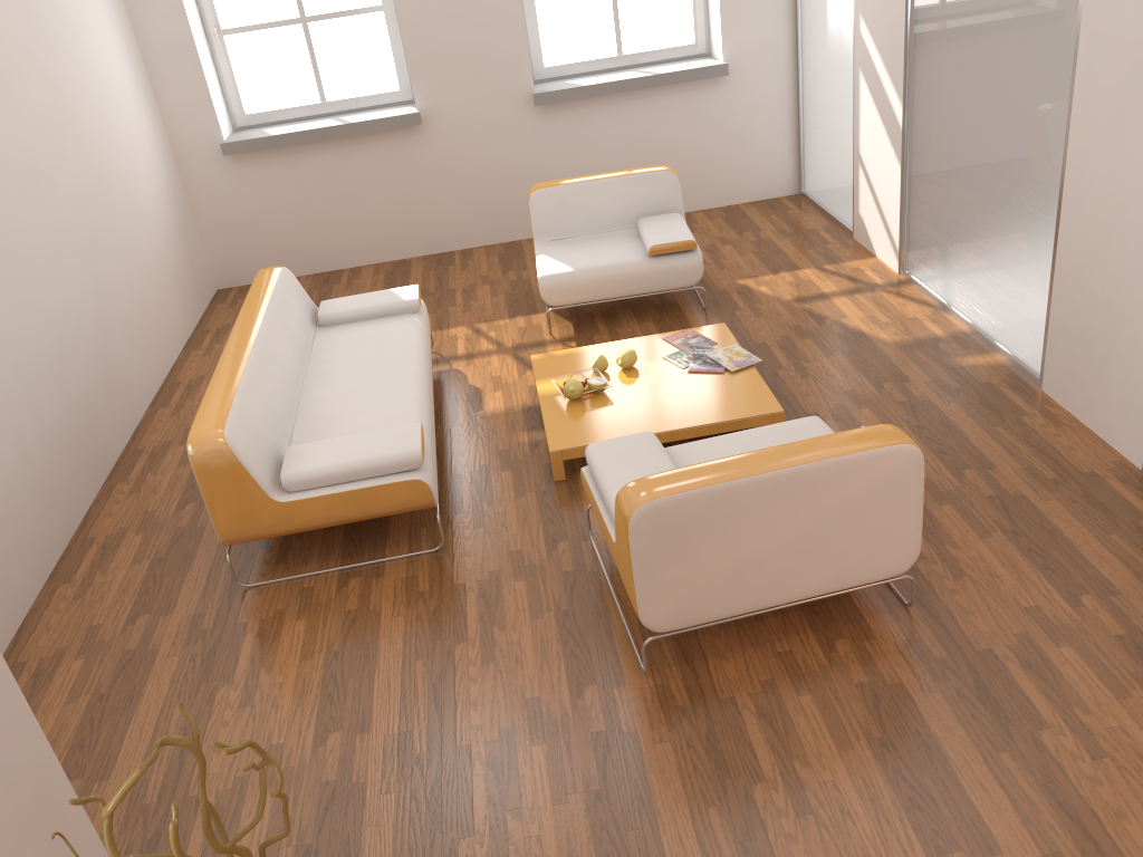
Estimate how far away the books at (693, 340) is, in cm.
488.1
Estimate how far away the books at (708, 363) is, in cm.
464.7
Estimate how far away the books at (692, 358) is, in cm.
473.2
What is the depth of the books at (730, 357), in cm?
463.2
